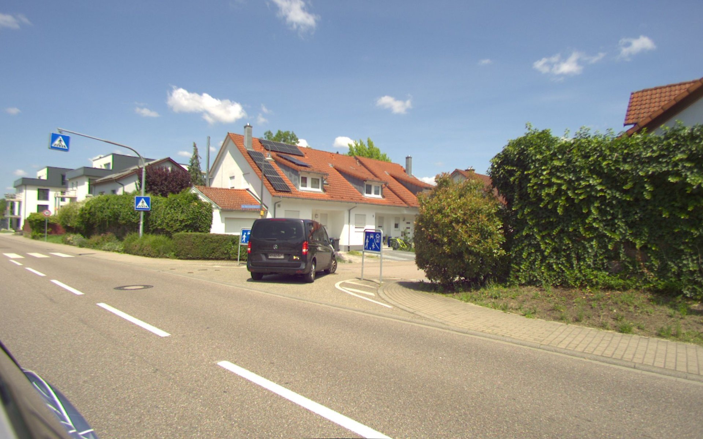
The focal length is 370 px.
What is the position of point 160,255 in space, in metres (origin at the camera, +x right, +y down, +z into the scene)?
(-9.10, 1.77, 17.97)

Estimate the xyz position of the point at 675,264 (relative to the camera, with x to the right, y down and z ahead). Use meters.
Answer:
(5.62, 0.77, 6.23)

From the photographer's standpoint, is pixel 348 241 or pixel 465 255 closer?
pixel 465 255

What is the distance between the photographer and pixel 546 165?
7.36m

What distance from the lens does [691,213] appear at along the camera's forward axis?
6016 mm

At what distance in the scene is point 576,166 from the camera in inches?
279

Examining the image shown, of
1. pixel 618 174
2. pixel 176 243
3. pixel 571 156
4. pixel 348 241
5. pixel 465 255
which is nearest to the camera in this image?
pixel 618 174

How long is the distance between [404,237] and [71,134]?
24101mm

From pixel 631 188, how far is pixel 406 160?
30.5 meters

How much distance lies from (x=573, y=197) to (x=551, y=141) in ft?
3.96

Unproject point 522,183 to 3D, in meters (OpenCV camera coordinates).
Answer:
(3.77, -0.73, 7.81)

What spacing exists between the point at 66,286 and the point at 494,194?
432 inches

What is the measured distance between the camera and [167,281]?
10610 mm

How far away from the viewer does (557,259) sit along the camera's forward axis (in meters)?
7.41

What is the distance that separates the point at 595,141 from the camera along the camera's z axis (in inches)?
276

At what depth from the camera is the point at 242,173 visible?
25.5 m

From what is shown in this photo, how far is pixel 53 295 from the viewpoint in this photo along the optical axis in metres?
7.70

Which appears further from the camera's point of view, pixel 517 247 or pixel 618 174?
pixel 517 247

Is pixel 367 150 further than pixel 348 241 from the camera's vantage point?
Yes

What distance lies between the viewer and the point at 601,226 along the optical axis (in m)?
6.92

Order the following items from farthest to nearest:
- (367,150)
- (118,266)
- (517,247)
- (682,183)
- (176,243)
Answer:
(367,150), (176,243), (118,266), (517,247), (682,183)

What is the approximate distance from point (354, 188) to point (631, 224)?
22152 mm

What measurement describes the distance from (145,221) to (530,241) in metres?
20.5
